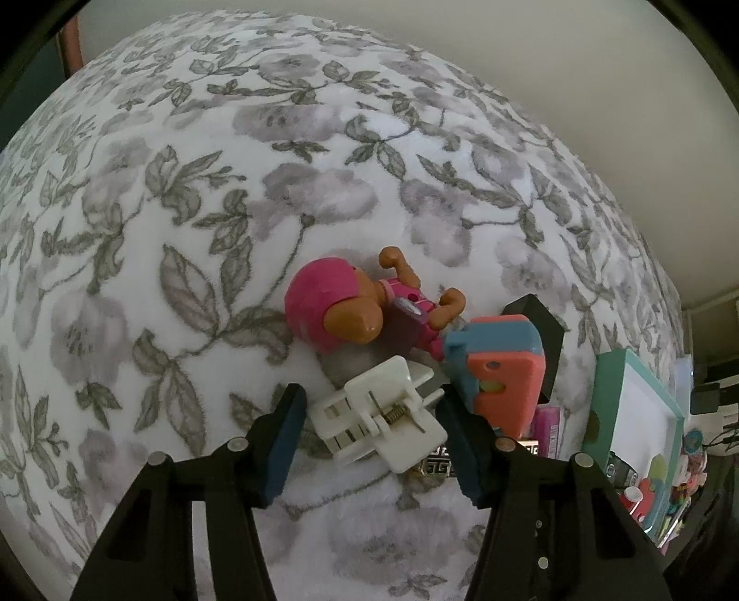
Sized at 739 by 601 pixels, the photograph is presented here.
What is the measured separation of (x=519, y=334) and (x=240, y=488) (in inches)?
4.00

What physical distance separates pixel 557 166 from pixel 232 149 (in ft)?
1.092

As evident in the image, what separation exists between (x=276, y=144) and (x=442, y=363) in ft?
0.553

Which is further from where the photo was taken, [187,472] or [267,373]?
[267,373]

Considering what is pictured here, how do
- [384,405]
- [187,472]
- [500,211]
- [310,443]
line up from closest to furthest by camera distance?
1. [187,472]
2. [384,405]
3. [310,443]
4. [500,211]

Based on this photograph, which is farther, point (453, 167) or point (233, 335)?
point (453, 167)

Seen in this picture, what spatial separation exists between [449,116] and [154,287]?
267mm

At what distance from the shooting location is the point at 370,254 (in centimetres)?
15.1

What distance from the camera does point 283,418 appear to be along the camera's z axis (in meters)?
0.089

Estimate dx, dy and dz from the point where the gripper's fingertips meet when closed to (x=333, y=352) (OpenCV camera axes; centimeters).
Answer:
(-1.6, -1.9, 0.3)

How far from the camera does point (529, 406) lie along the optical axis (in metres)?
0.106

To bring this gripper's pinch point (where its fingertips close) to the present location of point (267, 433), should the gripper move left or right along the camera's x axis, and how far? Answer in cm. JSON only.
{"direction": "left", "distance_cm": 3.1}

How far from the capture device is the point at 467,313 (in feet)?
0.517

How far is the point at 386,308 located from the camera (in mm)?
117

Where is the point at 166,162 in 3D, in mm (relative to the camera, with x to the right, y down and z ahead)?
(-135, -104, 133)

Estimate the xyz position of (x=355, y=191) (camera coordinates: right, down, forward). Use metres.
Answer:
(-0.008, -0.077, 0.160)

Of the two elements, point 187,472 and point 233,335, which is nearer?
point 187,472

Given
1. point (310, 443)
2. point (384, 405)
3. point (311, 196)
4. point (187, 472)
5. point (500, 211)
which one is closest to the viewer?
point (187, 472)

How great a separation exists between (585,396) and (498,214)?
0.159 metres

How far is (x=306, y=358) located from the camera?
0.130 meters

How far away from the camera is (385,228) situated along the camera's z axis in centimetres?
15.8

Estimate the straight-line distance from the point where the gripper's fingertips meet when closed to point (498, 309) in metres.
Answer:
0.096

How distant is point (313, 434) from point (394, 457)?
0.049 m

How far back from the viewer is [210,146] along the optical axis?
14.4cm

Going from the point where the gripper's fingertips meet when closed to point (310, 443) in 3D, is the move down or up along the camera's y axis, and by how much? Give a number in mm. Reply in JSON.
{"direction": "down", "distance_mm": 23}

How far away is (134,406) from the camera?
100mm

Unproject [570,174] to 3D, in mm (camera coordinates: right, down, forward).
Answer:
(246, -175, 248)
